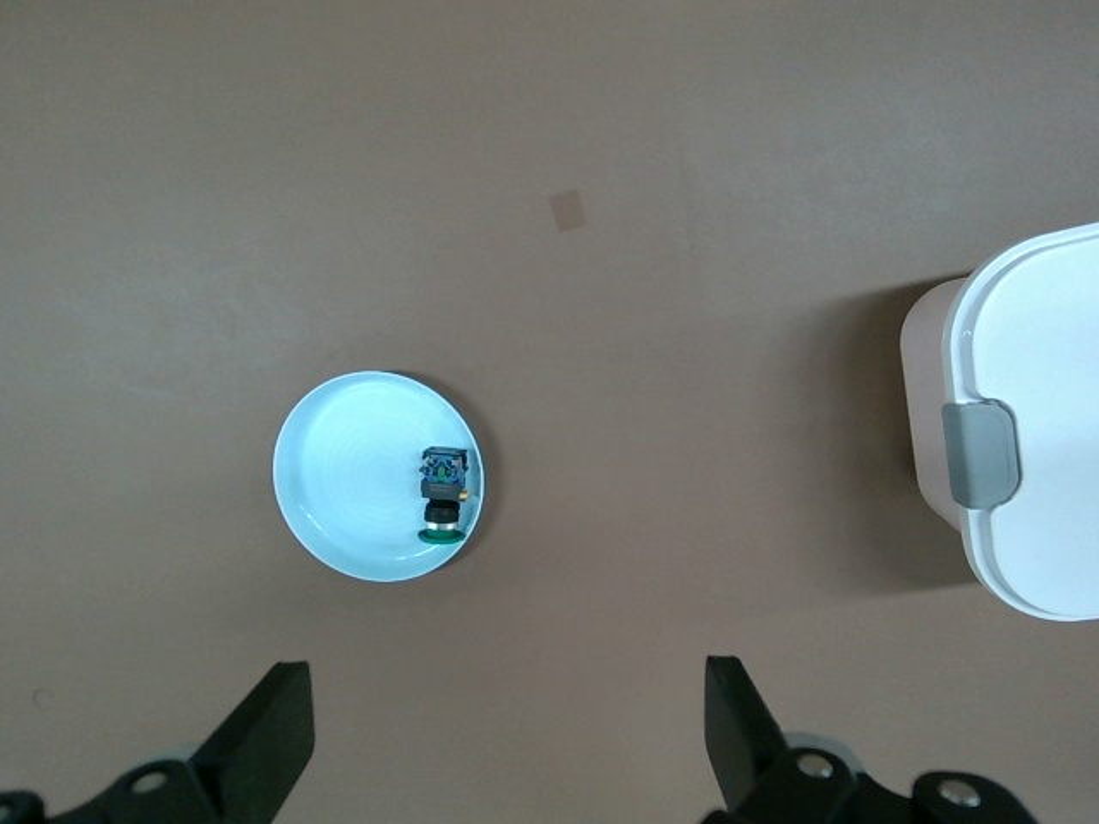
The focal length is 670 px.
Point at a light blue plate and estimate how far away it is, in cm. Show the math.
Location: (352, 438)
Edge pixels: (273, 476), (483, 476)
Size in the image = 483 − 273 = 210 px
Real size ≈ 18.4 cm
Distance = focal length × real size / size in the image = 670 × 18.4 / 210 = 58.7 cm
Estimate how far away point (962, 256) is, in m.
0.519
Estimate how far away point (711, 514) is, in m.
0.567
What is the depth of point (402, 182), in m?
0.546
